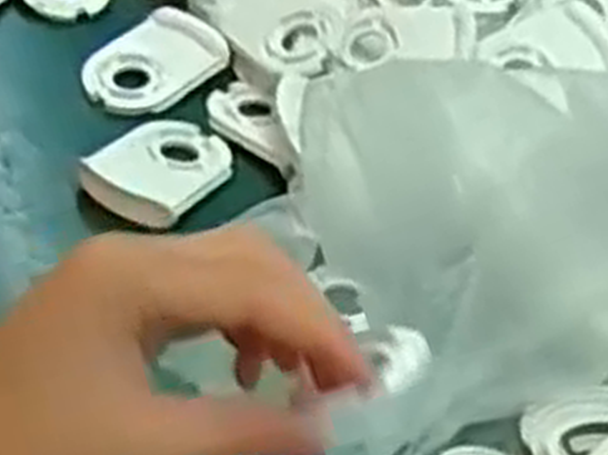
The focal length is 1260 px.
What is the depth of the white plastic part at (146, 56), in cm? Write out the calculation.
Edges: (97, 105), (211, 26)
Physical size: about 8.0 cm
Apparent size = sqrt((211 - 97)^2 + (105 - 26)^2) = 139 px
Depth = focal length * physical size / apparent size = 1260 * 8.0 / 139 = 72.5 cm
